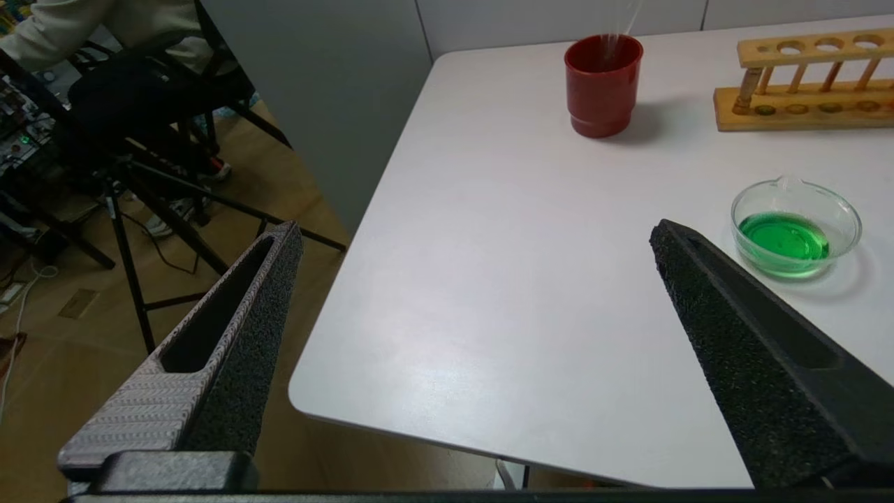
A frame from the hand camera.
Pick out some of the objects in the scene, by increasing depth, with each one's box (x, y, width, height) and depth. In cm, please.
- green liquid: [739, 212, 90, 48]; 39.7 cm
- glass dish: [731, 176, 131, 103]; 40.4 cm
- wooden test tube rack: [714, 29, 180, 102]; 45.6 cm
- red cup: [564, 35, 79, 103]; 48.1 cm

